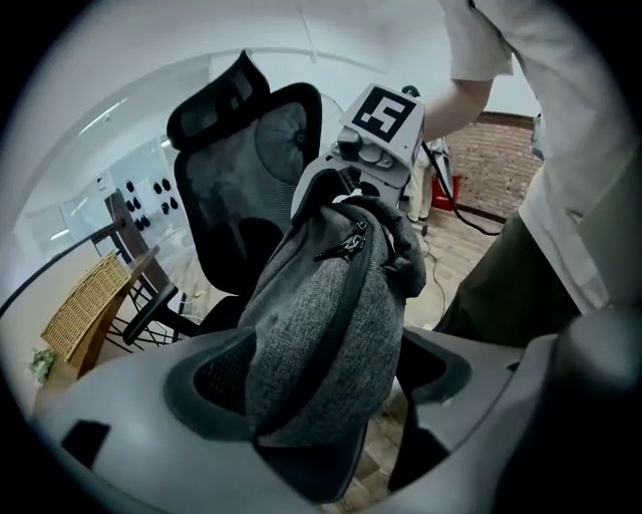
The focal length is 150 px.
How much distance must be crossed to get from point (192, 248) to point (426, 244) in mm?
4214

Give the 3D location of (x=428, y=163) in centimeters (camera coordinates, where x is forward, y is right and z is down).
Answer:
(130.5, 114.4, -98.9)

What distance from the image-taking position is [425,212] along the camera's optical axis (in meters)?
1.731

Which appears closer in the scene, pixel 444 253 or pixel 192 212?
pixel 192 212

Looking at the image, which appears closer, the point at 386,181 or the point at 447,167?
the point at 386,181

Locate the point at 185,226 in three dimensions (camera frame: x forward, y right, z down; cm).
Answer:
(255.4, -297.3, -59.1)

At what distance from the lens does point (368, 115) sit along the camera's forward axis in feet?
0.417

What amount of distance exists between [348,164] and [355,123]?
49 mm

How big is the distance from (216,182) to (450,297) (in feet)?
4.476

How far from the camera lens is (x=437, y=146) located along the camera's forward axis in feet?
3.824

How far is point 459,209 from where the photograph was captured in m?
1.910

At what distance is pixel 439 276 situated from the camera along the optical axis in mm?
1016

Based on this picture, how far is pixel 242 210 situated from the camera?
0.361 m

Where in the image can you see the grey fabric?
[321, 321]

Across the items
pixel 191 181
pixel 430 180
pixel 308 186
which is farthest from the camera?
pixel 430 180

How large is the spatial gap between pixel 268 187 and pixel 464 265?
1.530 metres

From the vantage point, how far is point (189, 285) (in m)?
1.512

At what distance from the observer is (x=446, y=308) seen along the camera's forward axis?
2.604 feet
